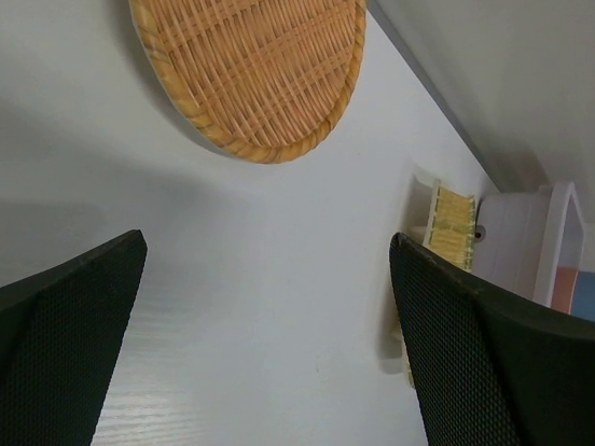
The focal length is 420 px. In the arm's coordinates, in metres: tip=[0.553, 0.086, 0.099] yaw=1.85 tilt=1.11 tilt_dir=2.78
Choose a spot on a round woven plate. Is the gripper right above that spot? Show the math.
Round woven plate: at (249, 15)
Where the gripper would land: (142, 217)
Offset right in the image ≈ 0.057 m
Offset up in the image ≈ 0.103 m
Image right, in the arm's axes = (cos(yaw), sin(yaw)) = (cos(1.85), sin(1.85)) = (-0.276, 0.961)
Image up, in the arm's axes = (-sin(yaw), cos(yaw)) = (-0.961, -0.276)
Move = offset right * image right + offset up * image up = 0.057 * (-0.276, 0.961) + 0.103 * (-0.961, -0.276) = (-0.115, 0.026) m
Goal = tip + move = (0.553, 0.086) + (-0.115, 0.026) = (0.438, 0.112) m
Length of the move = sqrt((-0.115)^2 + 0.026^2) = 0.118 m
Lined up (within 0.02 m)? 0.118 >= 0.02, so no
